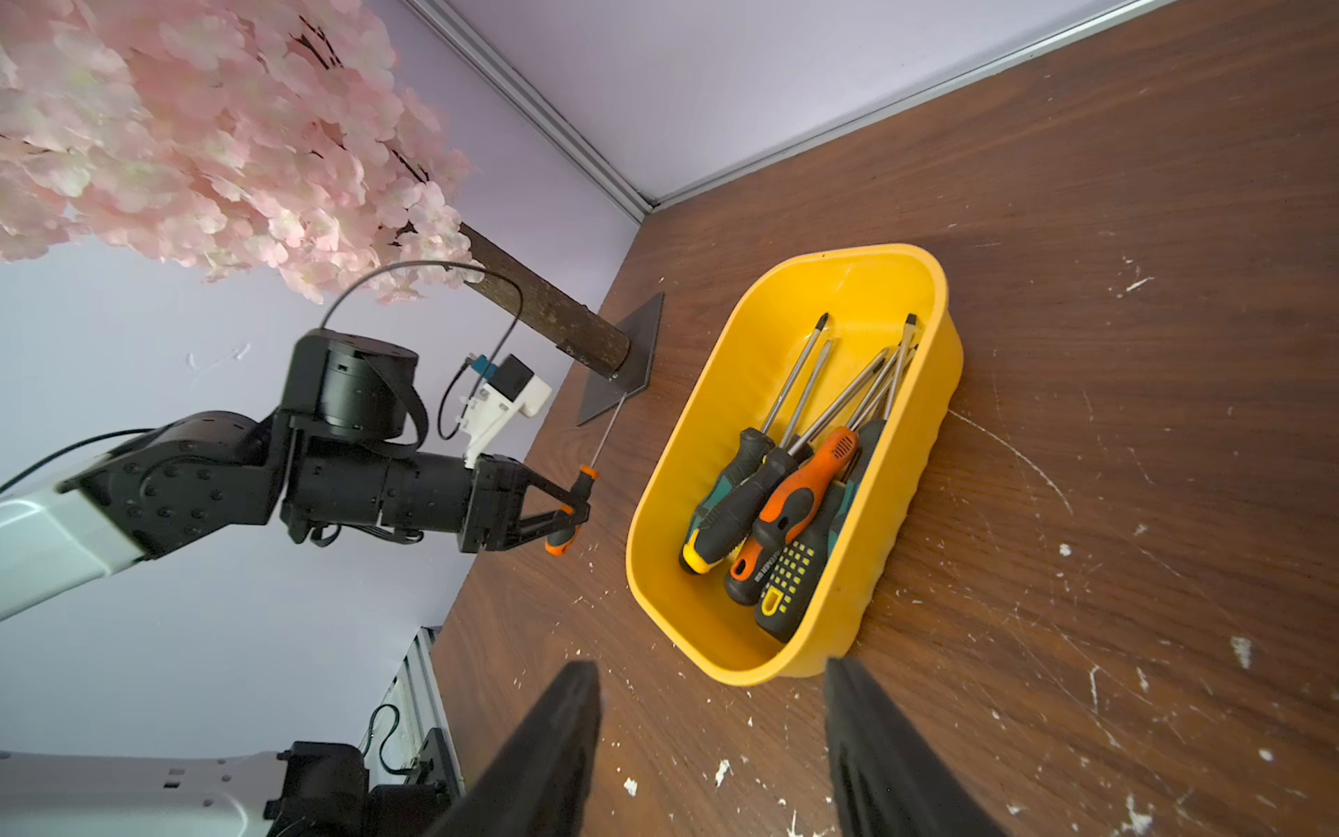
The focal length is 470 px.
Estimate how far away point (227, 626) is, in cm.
59.4
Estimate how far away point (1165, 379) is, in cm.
21.4
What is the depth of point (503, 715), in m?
0.480
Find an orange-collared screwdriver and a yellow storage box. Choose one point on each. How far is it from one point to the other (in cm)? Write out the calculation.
Orange-collared screwdriver: at (565, 536), depth ≈ 44.4 cm
Yellow storage box: at (872, 286), depth ≈ 31.3 cm
Difference across the image ≈ 30.3 cm
Depth difference = 44.4 - 31.3 = 13.1 cm
Distance = √(difference across the image² + depth difference²) = √(30.3² + 13.1²) = 33.0 cm
